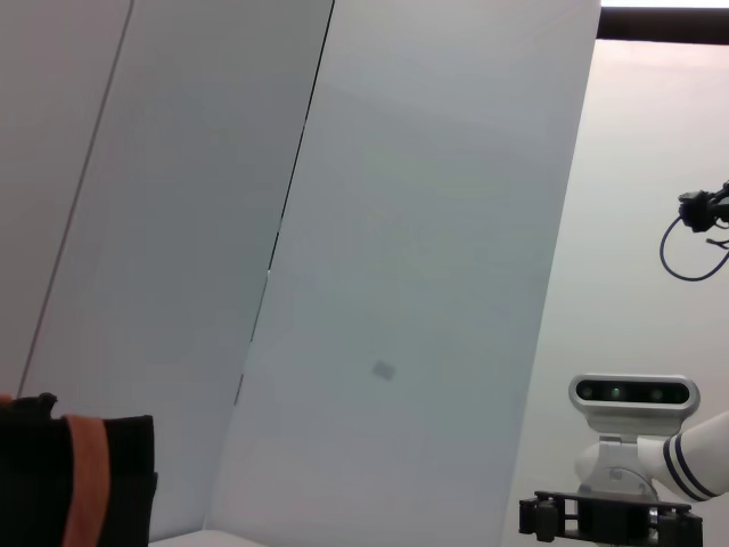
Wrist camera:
What's the camera depth reading for the point at column 467, row 103? Answer: 111.7 centimeters
camera to the point at column 304, row 73 distance pls Answer: 109.7 centimeters
is the point at column 180, row 325 more distant from the lens than the point at column 411, row 292
Answer yes or no. Answer: No
